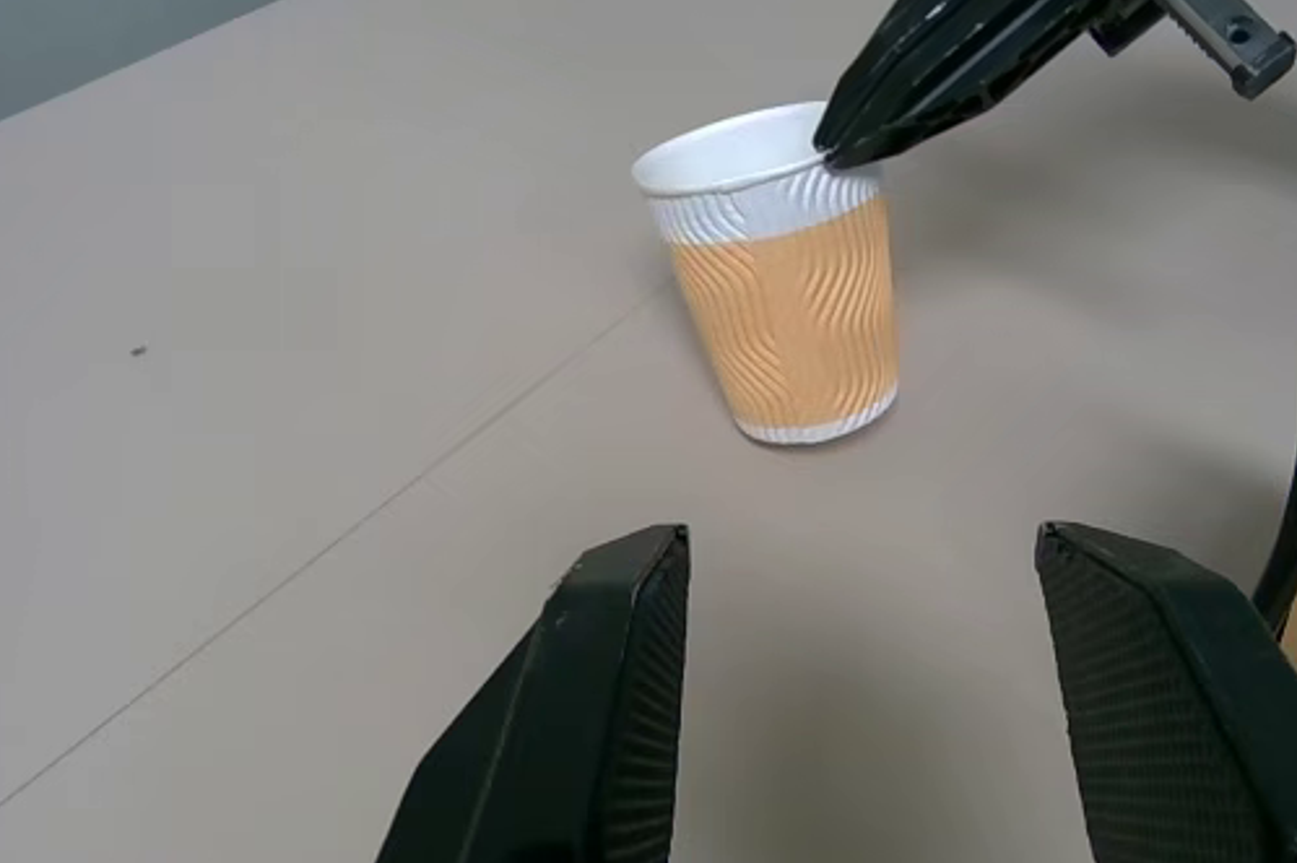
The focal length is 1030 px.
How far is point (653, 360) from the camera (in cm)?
36.8
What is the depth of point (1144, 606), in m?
0.076
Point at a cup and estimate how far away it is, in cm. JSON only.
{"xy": [791, 295], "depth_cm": 28.9}
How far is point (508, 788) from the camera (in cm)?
6.4
